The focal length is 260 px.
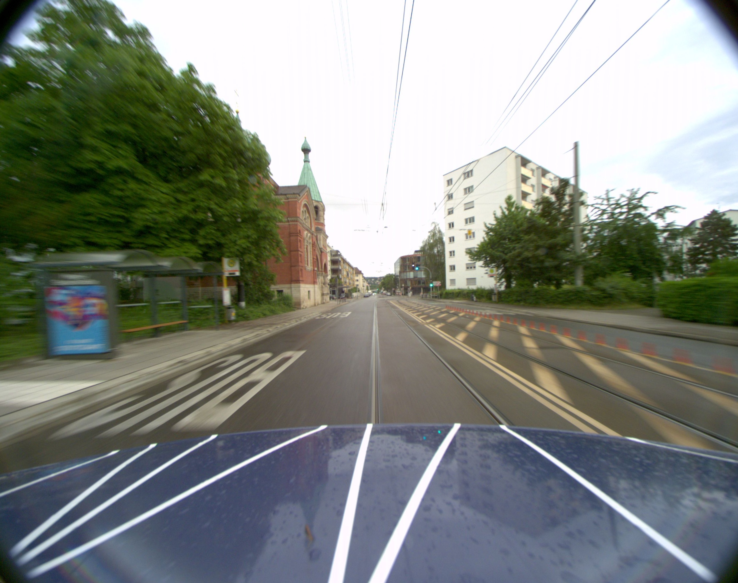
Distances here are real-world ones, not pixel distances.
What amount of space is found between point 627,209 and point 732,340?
2436 cm

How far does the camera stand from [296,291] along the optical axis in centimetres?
2544

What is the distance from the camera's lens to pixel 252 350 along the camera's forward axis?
8.39 metres

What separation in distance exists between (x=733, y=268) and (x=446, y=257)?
131 ft

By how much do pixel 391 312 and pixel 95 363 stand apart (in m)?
15.6

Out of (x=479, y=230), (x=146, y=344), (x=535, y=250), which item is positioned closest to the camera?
(x=146, y=344)

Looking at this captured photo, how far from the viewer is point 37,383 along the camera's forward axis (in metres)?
4.98

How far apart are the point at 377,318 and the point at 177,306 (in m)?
10.4

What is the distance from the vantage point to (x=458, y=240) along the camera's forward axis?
49.1 metres

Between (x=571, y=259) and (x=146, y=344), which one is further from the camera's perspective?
(x=571, y=259)

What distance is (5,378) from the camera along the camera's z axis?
210 inches

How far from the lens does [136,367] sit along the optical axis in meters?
6.05

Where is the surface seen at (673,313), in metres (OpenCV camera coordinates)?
(11.86, 0.75, 10.15)

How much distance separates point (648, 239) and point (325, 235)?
34.5m

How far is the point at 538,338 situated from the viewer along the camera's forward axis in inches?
333

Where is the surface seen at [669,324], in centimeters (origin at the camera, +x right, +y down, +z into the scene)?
(1151, 117, 998)

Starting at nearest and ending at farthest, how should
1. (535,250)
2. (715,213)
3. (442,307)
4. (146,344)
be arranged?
(146,344) < (535,250) < (442,307) < (715,213)

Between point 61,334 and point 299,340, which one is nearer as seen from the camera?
point 61,334

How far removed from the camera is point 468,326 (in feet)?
38.0

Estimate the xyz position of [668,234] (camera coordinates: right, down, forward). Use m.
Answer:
(25.06, -4.98, 21.76)

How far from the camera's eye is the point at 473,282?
47.2 m

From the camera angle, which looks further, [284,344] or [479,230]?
[479,230]

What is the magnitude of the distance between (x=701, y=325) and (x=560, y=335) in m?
5.05
